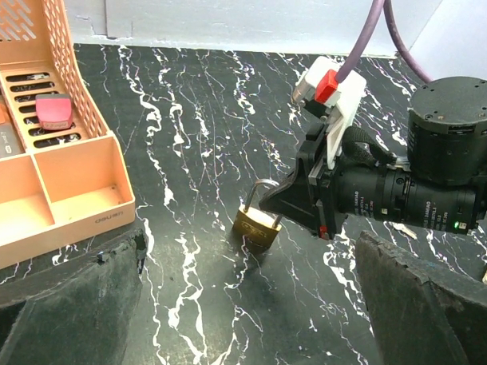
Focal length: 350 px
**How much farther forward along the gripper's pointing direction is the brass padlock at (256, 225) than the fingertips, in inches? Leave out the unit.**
6.6

